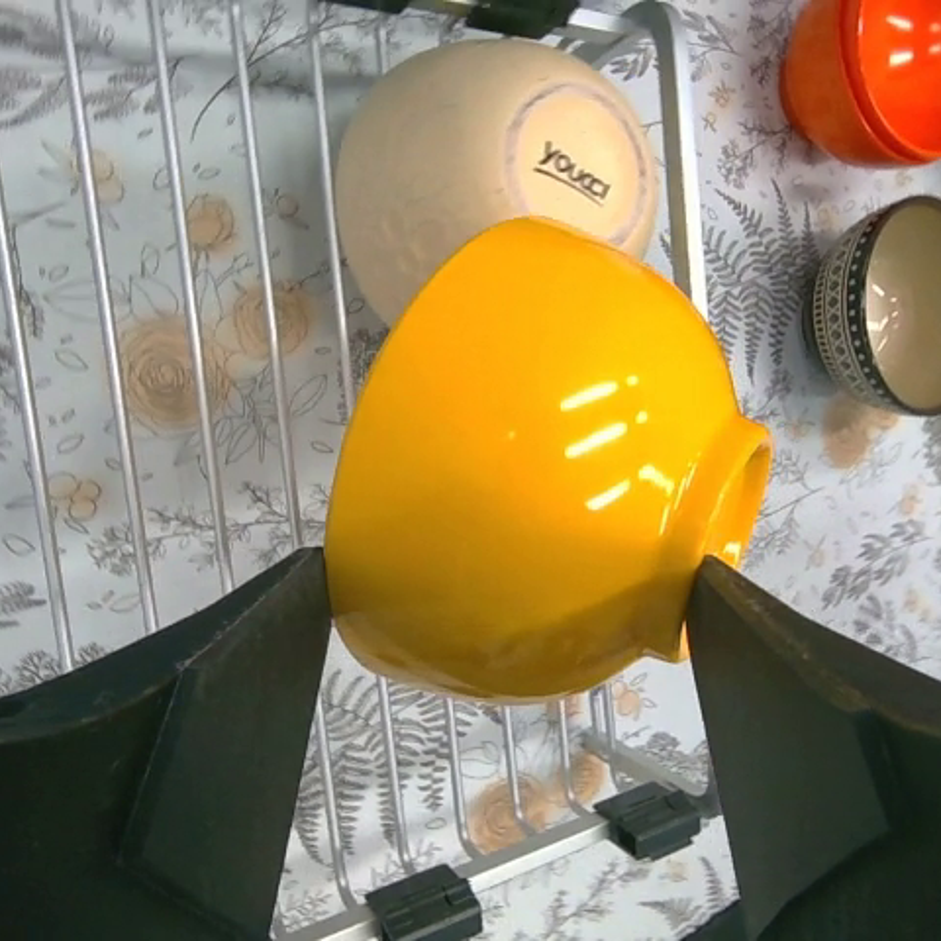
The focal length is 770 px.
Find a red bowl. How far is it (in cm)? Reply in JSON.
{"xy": [936, 67], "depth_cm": 38.8}
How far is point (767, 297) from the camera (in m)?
0.414
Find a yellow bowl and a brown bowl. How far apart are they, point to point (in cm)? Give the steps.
Yellow bowl: at (549, 459), depth ≈ 12.7 cm
Brown bowl: at (896, 324), depth ≈ 43.8 cm
Offset in the image plane ≈ 23.0 cm
Depth offset = 43.8 - 12.7 = 31.1 cm
Total distance = √(offset in the image plane² + depth offset²) = √(23.0² + 31.1²) = 38.7 cm
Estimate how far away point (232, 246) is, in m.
0.277
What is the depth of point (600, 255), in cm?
14.6
